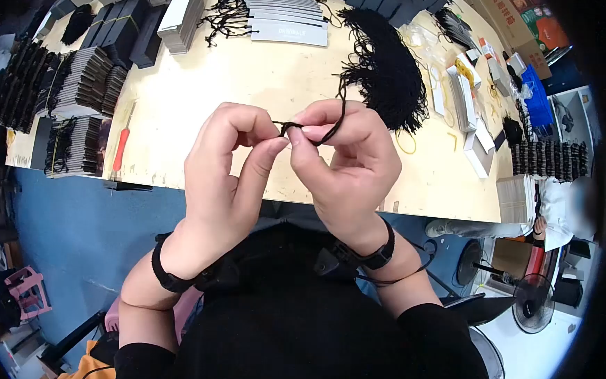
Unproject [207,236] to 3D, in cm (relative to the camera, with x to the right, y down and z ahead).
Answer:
(-7.0, 3.4, 14.3)

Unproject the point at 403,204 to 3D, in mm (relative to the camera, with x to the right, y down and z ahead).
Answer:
(170, 23, 331)

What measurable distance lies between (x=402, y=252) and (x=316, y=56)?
0.327 m

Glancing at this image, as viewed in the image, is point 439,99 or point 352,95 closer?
point 352,95

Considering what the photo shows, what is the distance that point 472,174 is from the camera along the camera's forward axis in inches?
15.18

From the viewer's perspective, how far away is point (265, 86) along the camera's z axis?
0.937 feet

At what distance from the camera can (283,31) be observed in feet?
0.912

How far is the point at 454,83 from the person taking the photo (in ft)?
1.180

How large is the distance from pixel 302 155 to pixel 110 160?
1.005 feet

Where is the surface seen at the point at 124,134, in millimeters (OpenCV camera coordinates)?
(-265, -86, 231)

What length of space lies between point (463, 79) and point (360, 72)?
290 millimetres

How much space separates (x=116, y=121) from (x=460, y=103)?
669mm

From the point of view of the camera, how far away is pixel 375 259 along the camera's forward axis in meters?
0.225

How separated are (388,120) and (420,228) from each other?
3.821 feet

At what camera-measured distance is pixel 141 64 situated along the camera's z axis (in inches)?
8.82

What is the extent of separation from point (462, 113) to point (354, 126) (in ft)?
1.399

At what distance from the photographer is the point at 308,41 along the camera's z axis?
291mm

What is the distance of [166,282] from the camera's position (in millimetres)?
172

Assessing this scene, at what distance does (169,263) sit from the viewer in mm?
166
